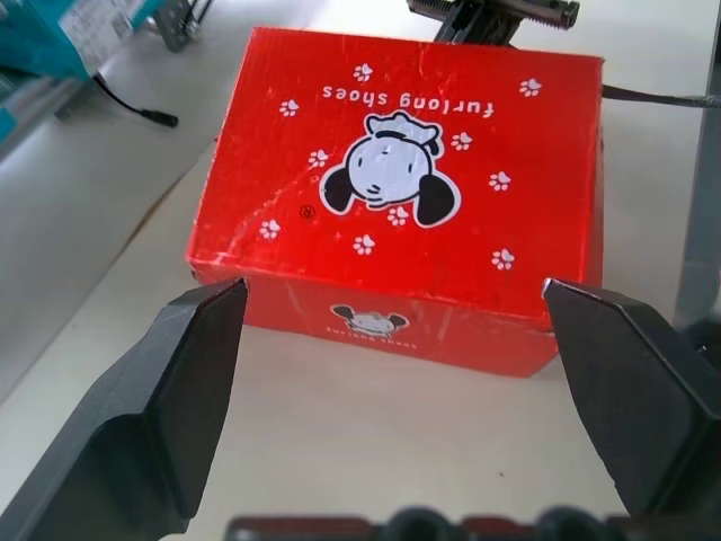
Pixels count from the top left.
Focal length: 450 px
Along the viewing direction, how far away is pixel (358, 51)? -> 25.0 cm.
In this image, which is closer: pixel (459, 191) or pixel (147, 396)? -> Pixel (147, 396).
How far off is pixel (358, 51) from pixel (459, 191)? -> 10.3 cm.
